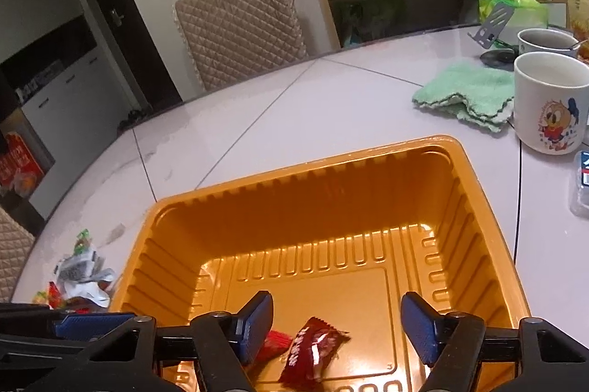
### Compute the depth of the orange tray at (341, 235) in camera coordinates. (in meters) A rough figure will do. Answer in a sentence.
In camera coordinates, the orange tray at (341, 235) has a depth of 0.30 meters.

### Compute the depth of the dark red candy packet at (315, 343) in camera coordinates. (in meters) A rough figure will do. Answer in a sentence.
In camera coordinates, the dark red candy packet at (315, 343) has a depth of 0.22 meters.

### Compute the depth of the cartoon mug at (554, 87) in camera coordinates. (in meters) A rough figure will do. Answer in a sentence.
In camera coordinates, the cartoon mug at (554, 87) has a depth of 0.24 meters.

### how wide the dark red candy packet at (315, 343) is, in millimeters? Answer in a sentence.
The breadth of the dark red candy packet at (315, 343) is about 29 millimeters.

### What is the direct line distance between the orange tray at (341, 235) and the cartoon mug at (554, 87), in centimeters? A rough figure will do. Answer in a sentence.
The 3D distance between the orange tray at (341, 235) and the cartoon mug at (554, 87) comes to 23 centimeters.

